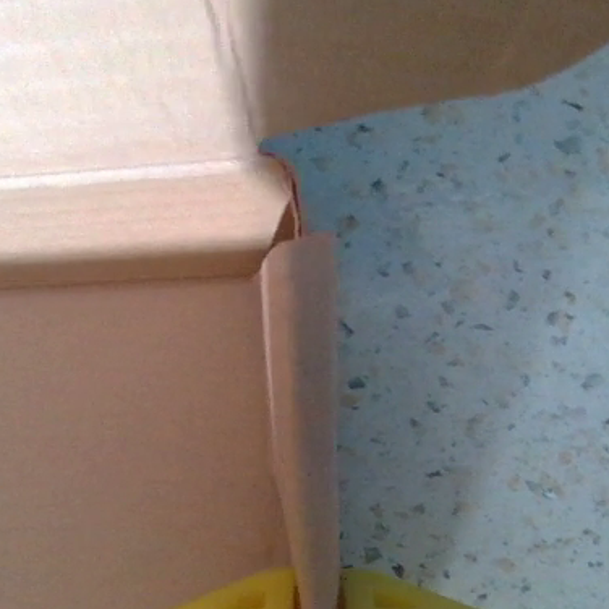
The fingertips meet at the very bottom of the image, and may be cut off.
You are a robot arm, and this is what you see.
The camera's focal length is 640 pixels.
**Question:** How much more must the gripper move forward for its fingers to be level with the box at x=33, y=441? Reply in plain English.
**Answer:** Measured along the approach axis, the fingertips are short of the box at x=33, y=441 by 2.9 centimetres.

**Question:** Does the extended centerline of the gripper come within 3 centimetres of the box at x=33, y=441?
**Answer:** Nope.

